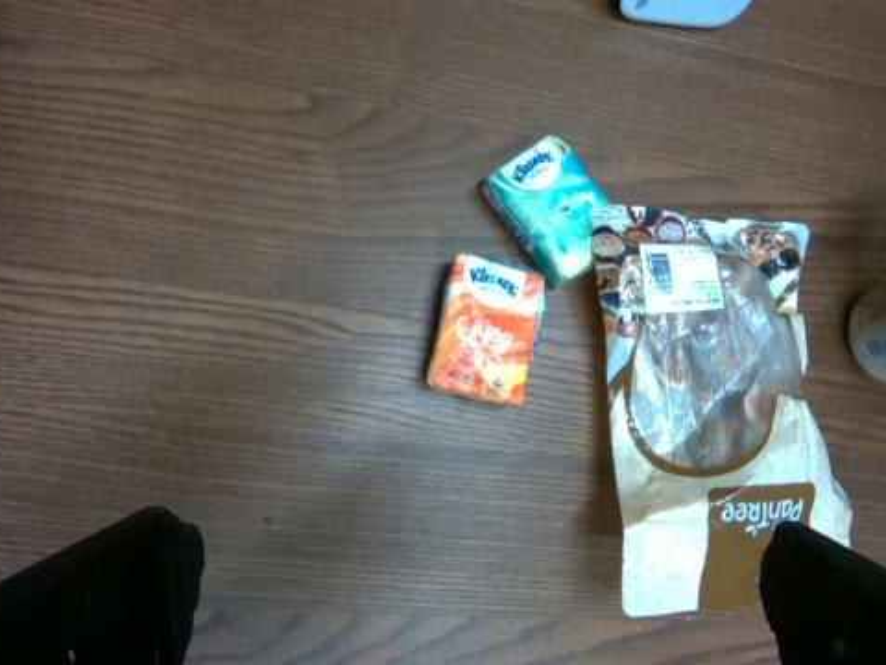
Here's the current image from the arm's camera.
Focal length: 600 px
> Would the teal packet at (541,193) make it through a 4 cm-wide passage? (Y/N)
N
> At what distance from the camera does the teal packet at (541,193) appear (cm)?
33.8
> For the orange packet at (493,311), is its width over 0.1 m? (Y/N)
N
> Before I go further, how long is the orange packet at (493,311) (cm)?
7.1
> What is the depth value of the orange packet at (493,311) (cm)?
31.9
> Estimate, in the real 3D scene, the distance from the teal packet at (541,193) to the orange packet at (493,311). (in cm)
7.5
